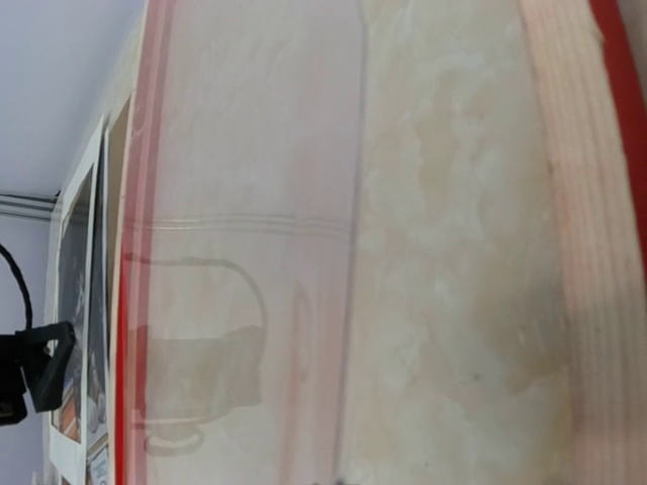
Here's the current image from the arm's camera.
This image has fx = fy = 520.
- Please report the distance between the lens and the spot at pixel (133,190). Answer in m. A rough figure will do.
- Roughly 0.36 m from the viewpoint.
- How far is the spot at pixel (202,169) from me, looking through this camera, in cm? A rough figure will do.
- It's roughly 29 cm from the lens.
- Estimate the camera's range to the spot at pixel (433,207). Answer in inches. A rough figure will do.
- Somewhere near 6 in.
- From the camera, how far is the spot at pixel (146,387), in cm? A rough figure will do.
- I'd estimate 33 cm.
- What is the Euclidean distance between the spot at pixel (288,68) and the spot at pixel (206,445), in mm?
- My estimate is 185 mm.
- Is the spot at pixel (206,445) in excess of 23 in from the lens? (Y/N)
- N
